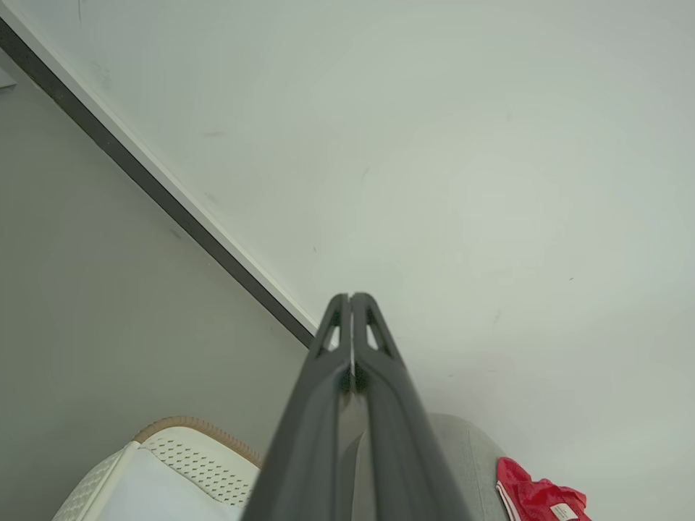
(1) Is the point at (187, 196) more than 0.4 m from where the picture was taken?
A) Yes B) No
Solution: A)
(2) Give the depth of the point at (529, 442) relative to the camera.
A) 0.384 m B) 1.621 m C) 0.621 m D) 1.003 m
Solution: D)
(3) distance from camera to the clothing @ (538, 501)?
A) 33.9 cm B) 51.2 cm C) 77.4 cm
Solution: B)
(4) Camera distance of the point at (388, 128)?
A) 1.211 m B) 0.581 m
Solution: B)
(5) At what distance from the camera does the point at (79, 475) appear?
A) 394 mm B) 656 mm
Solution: A)
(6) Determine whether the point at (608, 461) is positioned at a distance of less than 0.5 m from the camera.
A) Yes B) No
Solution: B)
